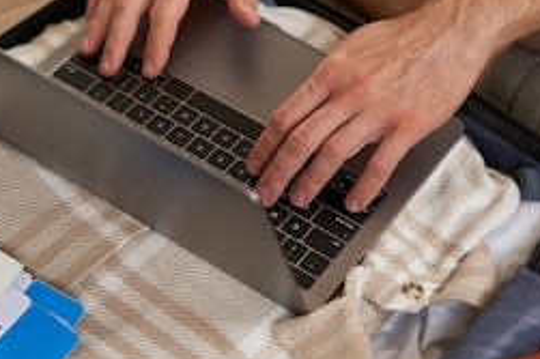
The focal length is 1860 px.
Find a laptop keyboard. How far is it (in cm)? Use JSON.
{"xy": [222, 155], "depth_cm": 122.9}
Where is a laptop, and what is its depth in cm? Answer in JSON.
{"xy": [175, 140], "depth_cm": 123.2}
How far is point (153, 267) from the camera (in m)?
1.206
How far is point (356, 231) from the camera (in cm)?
120.4
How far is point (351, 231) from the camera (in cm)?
120.3
